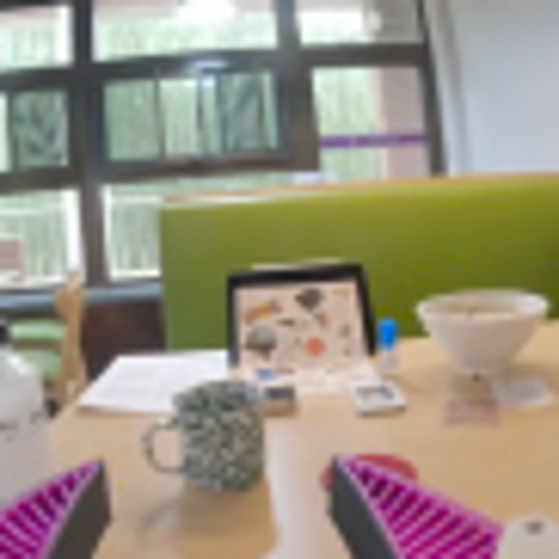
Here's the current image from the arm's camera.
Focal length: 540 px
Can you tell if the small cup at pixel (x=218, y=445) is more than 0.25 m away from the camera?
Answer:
Yes.
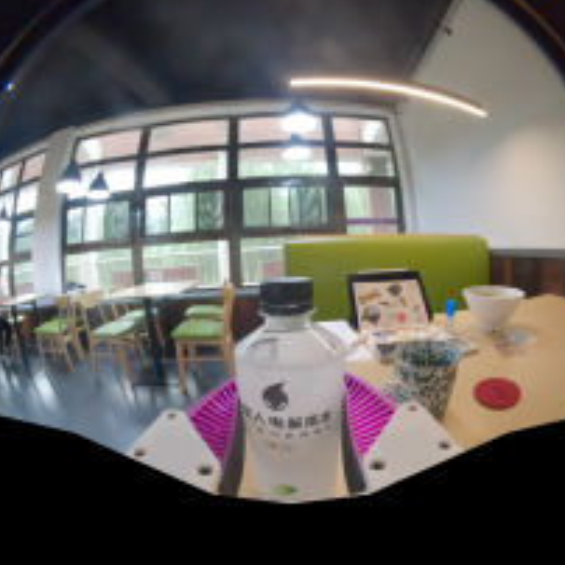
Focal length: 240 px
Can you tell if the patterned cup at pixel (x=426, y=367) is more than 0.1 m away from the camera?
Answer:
Yes.
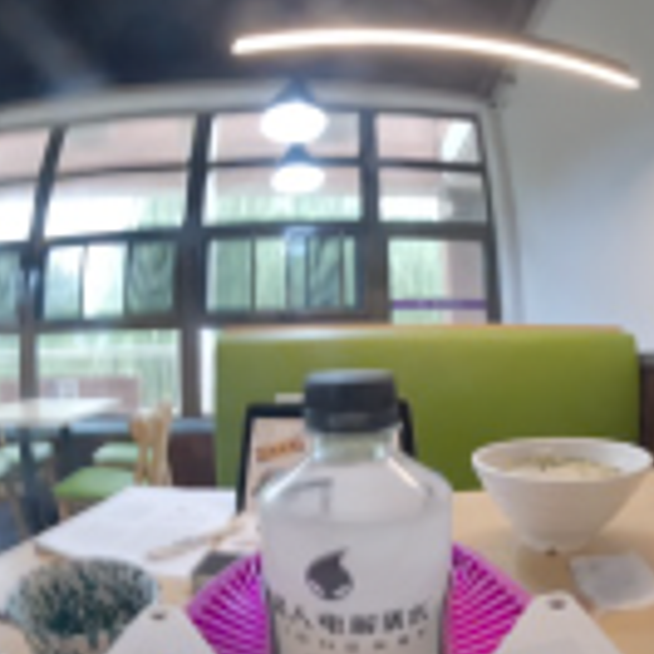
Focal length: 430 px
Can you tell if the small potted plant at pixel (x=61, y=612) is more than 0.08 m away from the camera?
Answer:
Yes.
